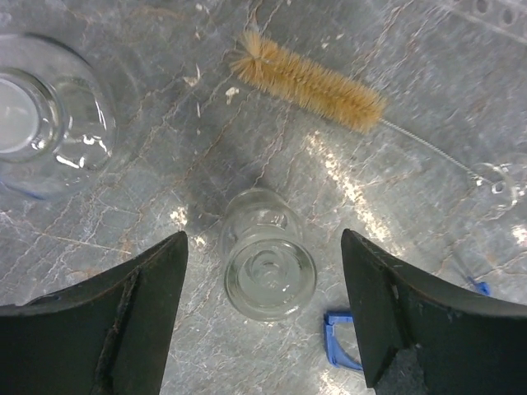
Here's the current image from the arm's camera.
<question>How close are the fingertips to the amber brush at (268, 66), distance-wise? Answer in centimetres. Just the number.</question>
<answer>9.5</answer>
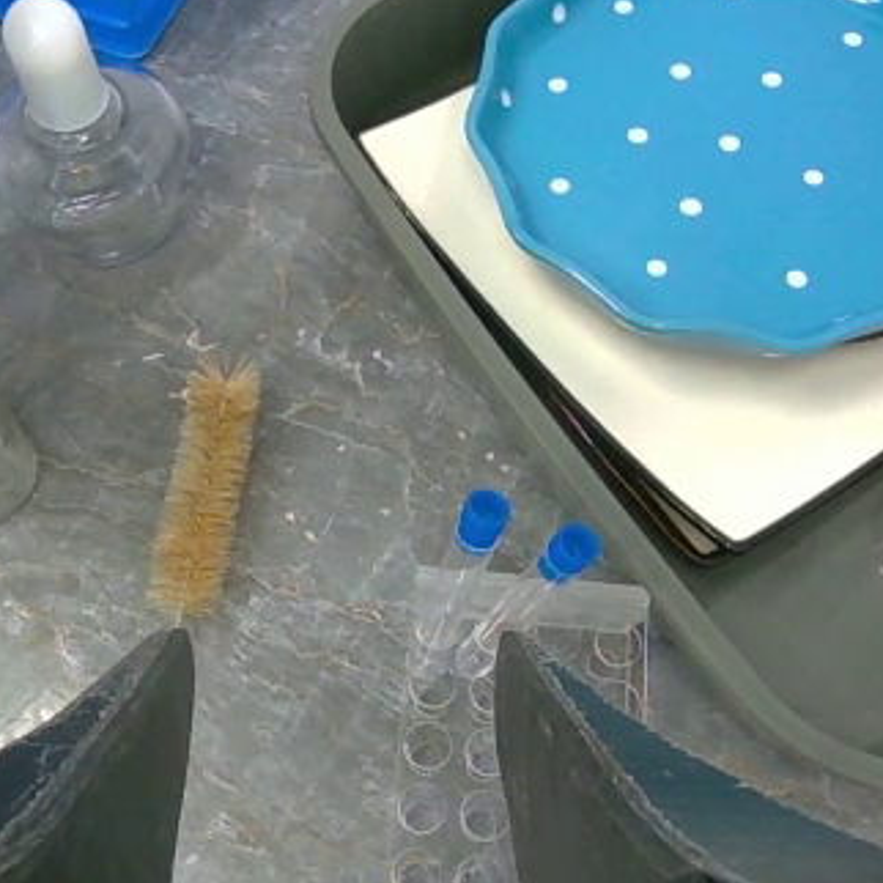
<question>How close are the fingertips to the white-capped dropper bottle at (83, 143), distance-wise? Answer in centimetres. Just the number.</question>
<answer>29.7</answer>
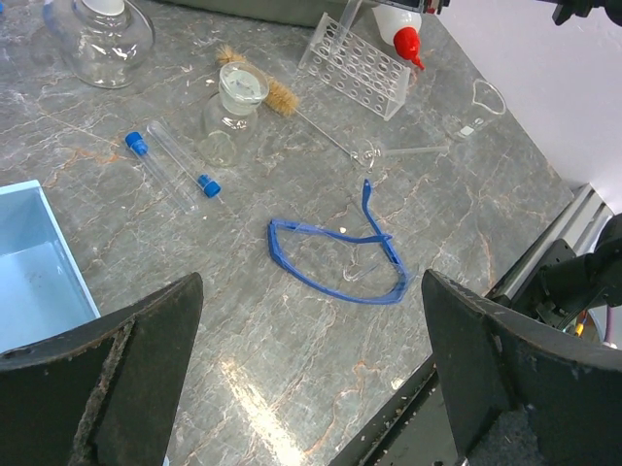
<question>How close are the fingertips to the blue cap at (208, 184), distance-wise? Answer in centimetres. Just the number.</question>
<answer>20.8</answer>
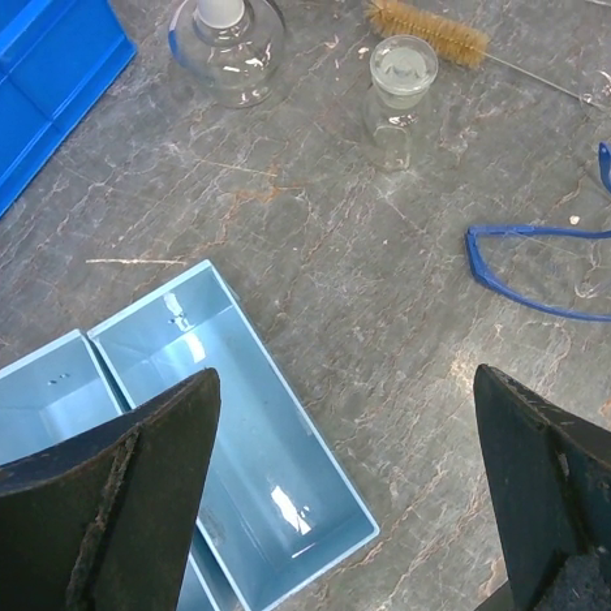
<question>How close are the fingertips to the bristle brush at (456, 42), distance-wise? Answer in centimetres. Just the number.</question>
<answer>32.1</answer>
